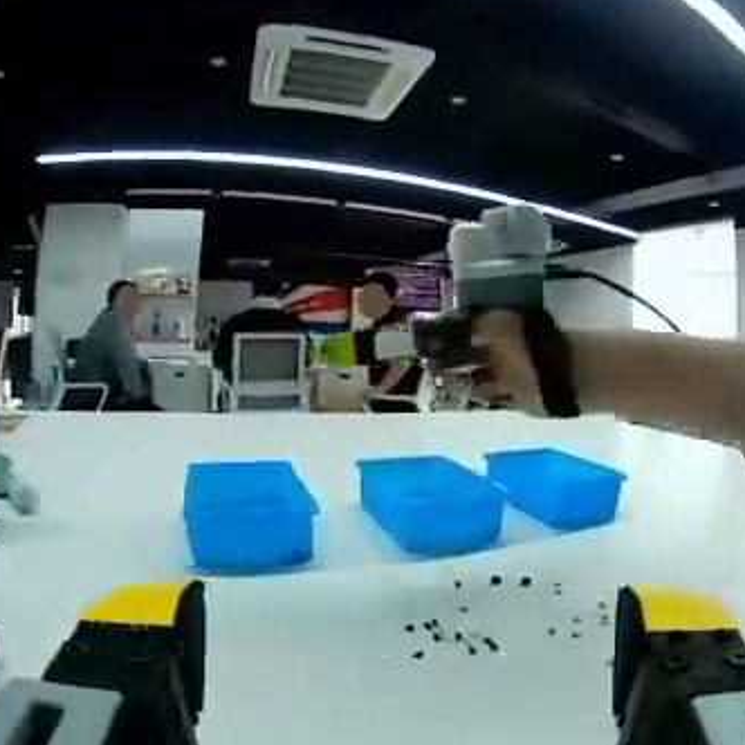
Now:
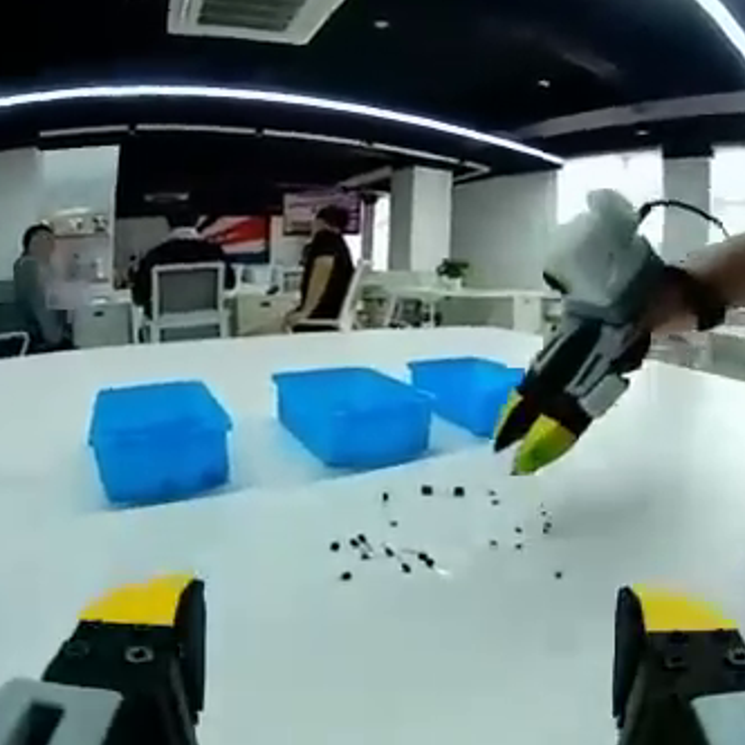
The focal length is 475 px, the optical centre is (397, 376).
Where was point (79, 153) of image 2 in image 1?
[165, 214]
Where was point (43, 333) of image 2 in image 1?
[123, 386]
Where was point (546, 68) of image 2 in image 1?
[617, 142]
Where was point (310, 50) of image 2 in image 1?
[389, 125]
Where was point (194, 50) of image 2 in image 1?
[276, 121]
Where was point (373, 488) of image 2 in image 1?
[447, 575]
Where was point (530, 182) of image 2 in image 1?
[607, 258]
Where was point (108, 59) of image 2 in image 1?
[193, 125]
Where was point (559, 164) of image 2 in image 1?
[635, 239]
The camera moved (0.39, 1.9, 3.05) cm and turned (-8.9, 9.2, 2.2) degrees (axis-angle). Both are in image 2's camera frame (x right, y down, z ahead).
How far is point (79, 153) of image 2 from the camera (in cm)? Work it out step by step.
Match in image 1: (165, 214)
Lens distortion: too large to triangulate
Estimated depth ≈ 304.2 cm
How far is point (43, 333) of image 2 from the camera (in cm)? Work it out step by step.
Match in image 1: (123, 386)
Lens distortion: too large to triangulate
Estimated depth ≈ 210.0 cm
